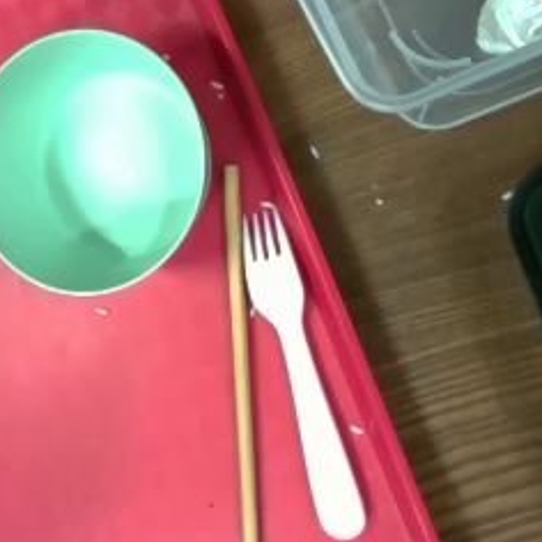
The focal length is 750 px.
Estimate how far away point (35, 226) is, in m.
0.357
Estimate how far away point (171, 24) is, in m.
0.373
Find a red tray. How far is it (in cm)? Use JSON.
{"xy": [51, 393], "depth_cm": 39.2}
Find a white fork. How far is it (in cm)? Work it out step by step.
Position in the image: (276, 288)
Edge pixels: (254, 214), (347, 539)
Size in the image = √((347 − 254)² + (539 − 214)²) = 338 px
Real size ≈ 15.9 cm
Distance = focal length × real size / size in the image = 750 × 15.9 / 338 = 35.3 cm
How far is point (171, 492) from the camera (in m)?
0.376
